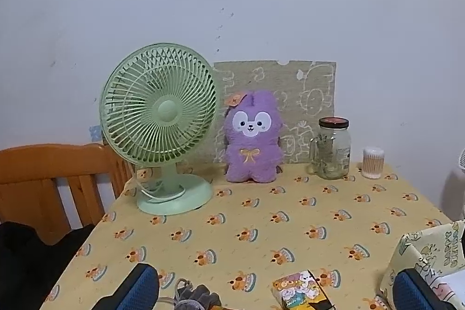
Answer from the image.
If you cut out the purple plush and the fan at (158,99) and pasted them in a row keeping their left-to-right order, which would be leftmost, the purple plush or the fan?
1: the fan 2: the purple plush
1: the fan
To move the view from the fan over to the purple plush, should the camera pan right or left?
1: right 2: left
1: right
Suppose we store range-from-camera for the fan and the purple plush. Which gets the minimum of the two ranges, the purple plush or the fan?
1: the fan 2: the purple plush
1: the fan
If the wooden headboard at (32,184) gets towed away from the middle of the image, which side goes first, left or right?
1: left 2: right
1: left
